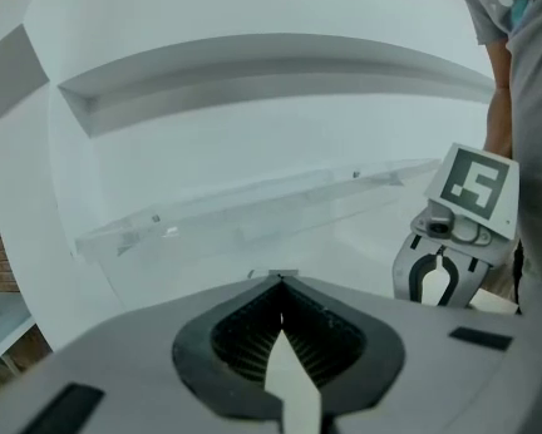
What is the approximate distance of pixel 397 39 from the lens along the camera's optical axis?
431mm

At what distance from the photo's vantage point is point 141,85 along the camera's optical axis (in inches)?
17.40

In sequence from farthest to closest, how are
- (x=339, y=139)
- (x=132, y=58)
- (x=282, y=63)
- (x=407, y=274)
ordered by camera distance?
1. (x=339, y=139)
2. (x=282, y=63)
3. (x=132, y=58)
4. (x=407, y=274)

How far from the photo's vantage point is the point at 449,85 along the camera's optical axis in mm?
698

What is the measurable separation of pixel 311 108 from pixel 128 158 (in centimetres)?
63.7

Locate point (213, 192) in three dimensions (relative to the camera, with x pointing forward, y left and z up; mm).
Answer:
(603, 186, 76)

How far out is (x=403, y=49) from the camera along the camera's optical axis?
460 millimetres

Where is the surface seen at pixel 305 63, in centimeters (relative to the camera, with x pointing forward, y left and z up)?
(52.0, -11.8, 53.4)

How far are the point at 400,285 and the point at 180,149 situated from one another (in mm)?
618

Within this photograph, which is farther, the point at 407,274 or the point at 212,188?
the point at 212,188

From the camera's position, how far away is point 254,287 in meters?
0.104

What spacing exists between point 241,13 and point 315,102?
1.228ft

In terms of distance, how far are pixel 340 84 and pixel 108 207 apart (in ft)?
3.079

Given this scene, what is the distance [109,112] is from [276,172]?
59.9cm

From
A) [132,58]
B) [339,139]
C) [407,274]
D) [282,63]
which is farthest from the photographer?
[339,139]

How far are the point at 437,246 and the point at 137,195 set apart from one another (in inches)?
28.38

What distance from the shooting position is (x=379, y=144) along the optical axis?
0.690 m

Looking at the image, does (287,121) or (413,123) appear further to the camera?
(413,123)

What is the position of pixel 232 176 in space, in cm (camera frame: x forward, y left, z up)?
(59.9, 12.5, 13.0)

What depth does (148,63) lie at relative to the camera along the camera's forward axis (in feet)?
1.248

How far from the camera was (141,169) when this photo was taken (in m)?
0.527

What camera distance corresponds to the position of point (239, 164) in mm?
592

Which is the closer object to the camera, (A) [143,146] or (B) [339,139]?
(A) [143,146]
